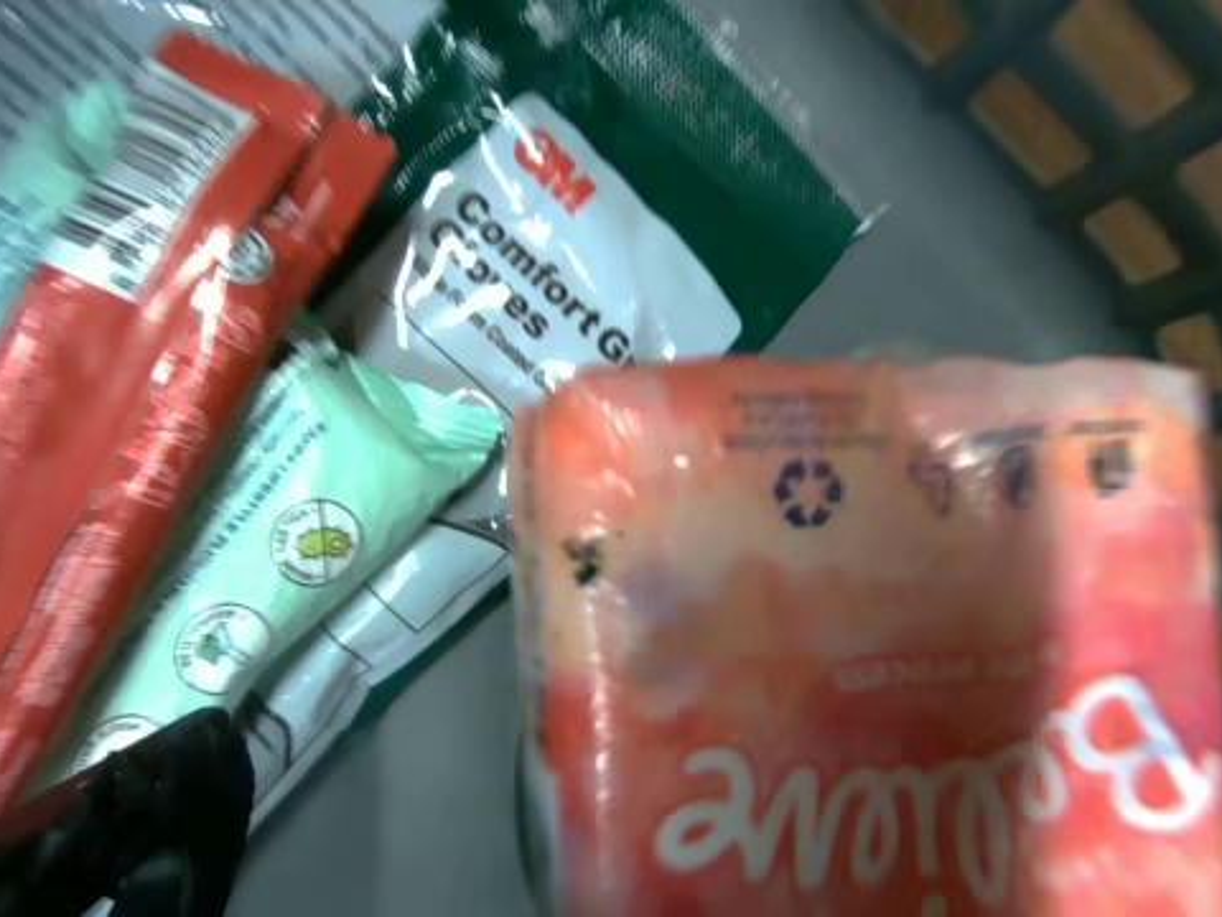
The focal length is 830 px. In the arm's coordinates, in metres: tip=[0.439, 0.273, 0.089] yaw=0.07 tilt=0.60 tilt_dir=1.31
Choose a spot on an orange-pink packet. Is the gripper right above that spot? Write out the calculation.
Orange-pink packet: at (884, 717)
Where the gripper would land: (670, 752)
Error right in the picture ≈ 0.007 m
Error up in the picture ≈ 0.012 m
Picture right, in the arm's axes = (cos(yaw), sin(yaw)) = (cos(0.07), sin(0.07)) = (0.998, 0.070)
Picture up, in the arm's axes = (-sin(yaw), cos(yaw)) = (-0.070, 0.998)
Move = error right · picture right + error up · picture up = 0.007 · (0.998, 0.070) + 0.012 · (-0.070, 0.998) = (0.006, 0.012) m
Target = tip + move = (0.439, 0.273) + (0.006, 0.012) = (0.445, 0.285) m
Distance to move = √(0.006² + 0.012²) = 0.013 m
Lined up (within 0.02 m)? 0.013 < 0.02, so yes
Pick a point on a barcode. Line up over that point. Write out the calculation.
Barcode: at (187, 126)
Where the gripper would land: (670, 752)
Error right in the picture ≈ -0.064 m
Error up in the picture ≈ 0.080 m
Picture right, in the arm's axes = (cos(yaw), sin(yaw)) = (cos(0.07), sin(0.07)) = (0.998, 0.070)
Picture up, in the arm's axes = (-sin(yaw), cos(yaw)) = (-0.070, 0.998)
Move = error right · picture right + error up · picture up = -0.064 · (0.998, 0.070) + 0.080 · (-0.070, 0.998) = (-0.069, 0.075) m
Target = tip + move = (0.439, 0.273) + (-0.069, 0.075) = (0.370, 0.348) m
Distance to move = √((-0.069)² + 0.075²) = 0.102 m
Lined up before the move (within 0.02 m)? 0.102 ≥ 0.02, so no
